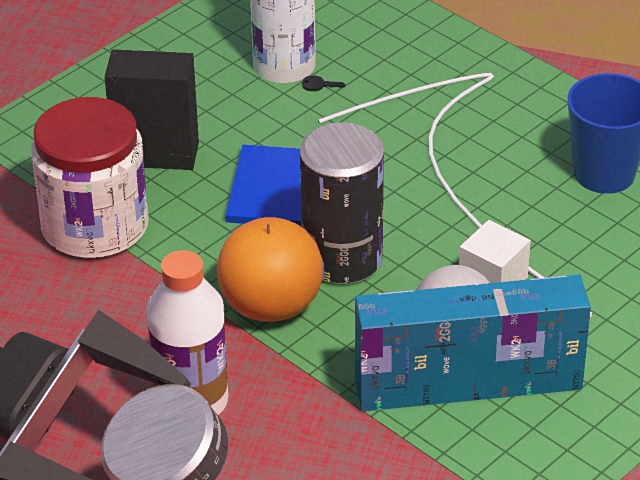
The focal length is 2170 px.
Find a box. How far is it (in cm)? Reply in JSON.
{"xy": [158, 103], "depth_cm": 182.2}
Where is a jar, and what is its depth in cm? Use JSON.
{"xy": [89, 177], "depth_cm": 172.5}
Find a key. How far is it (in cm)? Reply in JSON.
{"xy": [319, 83], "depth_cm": 195.2}
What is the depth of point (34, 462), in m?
1.52
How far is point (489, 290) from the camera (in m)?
1.62
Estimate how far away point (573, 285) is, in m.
1.63
